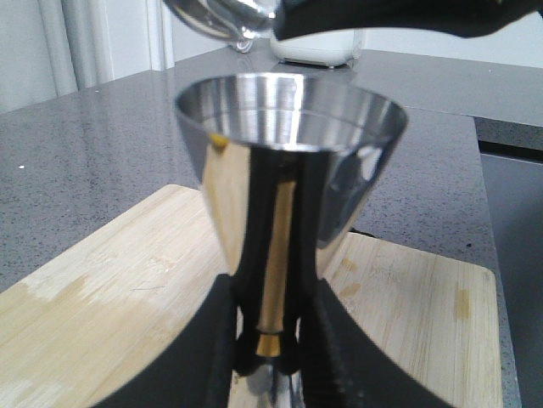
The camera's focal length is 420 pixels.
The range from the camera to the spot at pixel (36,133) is 0.534 metres.
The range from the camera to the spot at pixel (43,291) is 0.258 metres.
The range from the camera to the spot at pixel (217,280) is 0.103 metres.
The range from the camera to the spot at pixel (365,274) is 0.292 metres.
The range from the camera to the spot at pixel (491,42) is 1.150 metres.
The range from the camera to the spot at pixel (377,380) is 0.069 metres.
